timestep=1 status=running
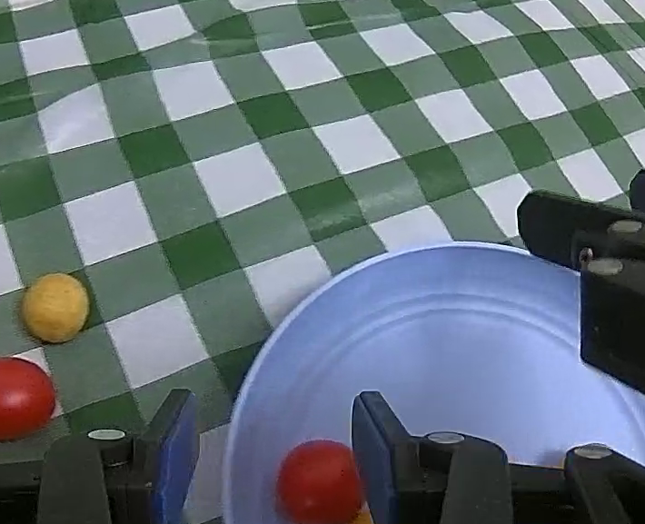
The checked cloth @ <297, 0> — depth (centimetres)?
37.4 centimetres
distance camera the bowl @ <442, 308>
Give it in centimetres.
27.8 centimetres
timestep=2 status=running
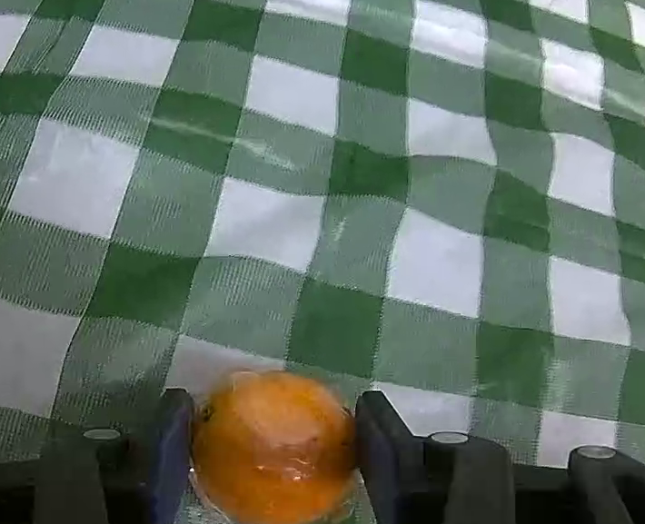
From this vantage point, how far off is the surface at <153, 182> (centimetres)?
20.5 centimetres
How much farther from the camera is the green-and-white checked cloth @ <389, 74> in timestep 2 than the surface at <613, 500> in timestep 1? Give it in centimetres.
17.7 centimetres
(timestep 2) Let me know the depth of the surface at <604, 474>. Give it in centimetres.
8.9 centimetres
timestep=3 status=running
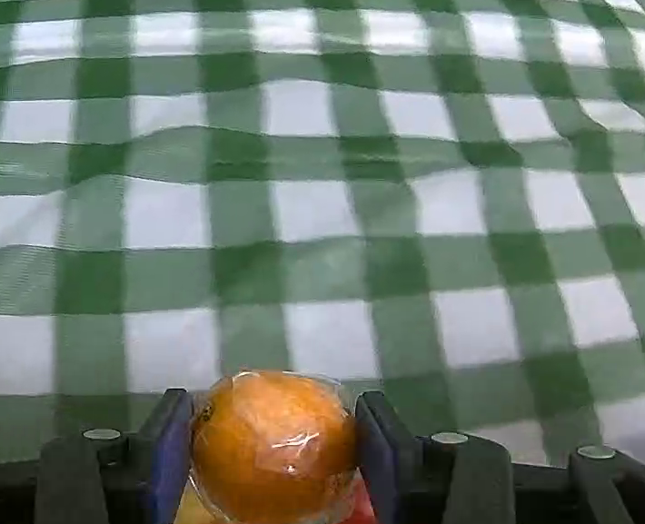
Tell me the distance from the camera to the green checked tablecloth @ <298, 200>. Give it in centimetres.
28.7 centimetres
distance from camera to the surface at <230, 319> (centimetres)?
25.4 centimetres
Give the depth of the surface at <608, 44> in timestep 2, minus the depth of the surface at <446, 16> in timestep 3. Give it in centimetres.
-5.9 centimetres
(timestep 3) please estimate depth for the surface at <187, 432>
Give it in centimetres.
13.4 centimetres
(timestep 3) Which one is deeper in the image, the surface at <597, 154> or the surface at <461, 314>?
the surface at <597, 154>
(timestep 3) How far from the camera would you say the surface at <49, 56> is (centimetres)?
30.6 centimetres
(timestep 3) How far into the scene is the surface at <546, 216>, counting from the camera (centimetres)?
30.9 centimetres
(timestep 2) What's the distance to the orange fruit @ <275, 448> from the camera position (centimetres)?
13.4 centimetres
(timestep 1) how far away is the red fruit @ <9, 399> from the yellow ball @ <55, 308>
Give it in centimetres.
4.1 centimetres
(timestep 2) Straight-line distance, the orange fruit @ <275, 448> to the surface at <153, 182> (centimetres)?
10.4 centimetres
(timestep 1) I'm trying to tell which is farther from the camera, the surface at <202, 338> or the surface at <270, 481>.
the surface at <202, 338>
